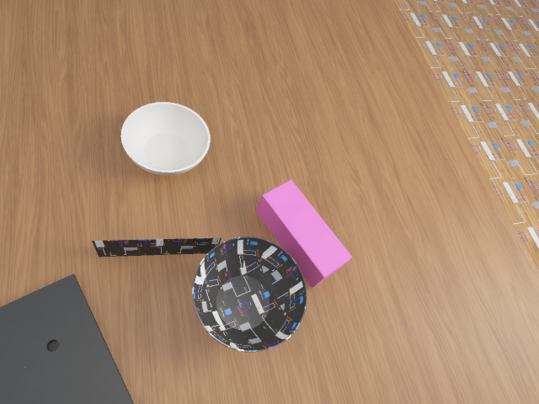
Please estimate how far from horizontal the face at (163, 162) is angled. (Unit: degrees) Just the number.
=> 1
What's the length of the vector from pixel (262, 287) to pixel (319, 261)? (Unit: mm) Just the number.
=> 77
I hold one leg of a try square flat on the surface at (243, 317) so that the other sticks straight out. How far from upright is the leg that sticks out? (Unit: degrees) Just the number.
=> 0
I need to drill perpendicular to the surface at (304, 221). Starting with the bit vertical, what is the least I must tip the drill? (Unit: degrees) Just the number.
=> 0
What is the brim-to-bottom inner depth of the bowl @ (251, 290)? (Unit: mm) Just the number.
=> 52
